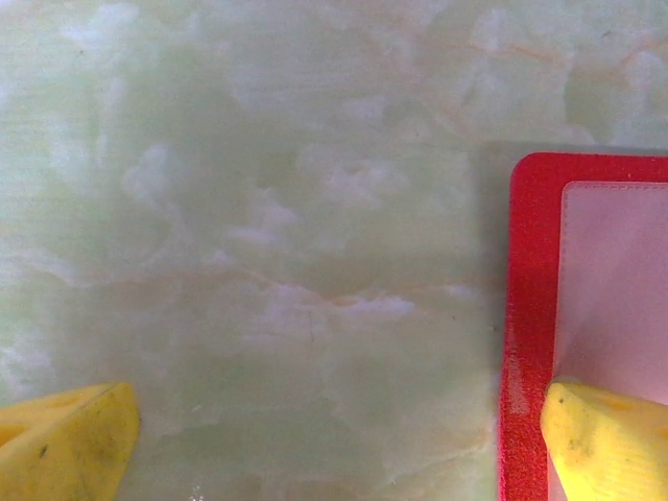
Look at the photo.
Q1. Of the surface at x=636, y=459 and the card holder at pixel x=531, y=314, which has the smaller depth?
(a) the surface at x=636, y=459 (b) the card holder at pixel x=531, y=314
A1. (a)

Q2. Give me the depth of the surface at x=289, y=164.
(a) 17.5 cm (b) 10.0 cm (c) 3.3 cm (d) 5.7 cm
A2. (b)

Q3. How far back from the lens is the surface at x=233, y=394?
(a) 2.4 cm (b) 9.6 cm (c) 4.8 cm (d) 19.3 cm
A3. (b)

Q4. Work out how far the surface at x=621, y=209 is from the camera's viewpoint.
(a) 1.1 cm (b) 9.4 cm (c) 2.3 cm (d) 4.6 cm
A4. (b)

Q5. Distance of the surface at x=532, y=248 from the lens?
(a) 4.7 cm (b) 9.3 cm (c) 2.4 cm
A5. (b)

Q6. Estimate how far from the lens the surface at x=31, y=387 is.
(a) 5.4 cm (b) 16.7 cm (c) 9.5 cm (d) 3.1 cm
A6. (c)

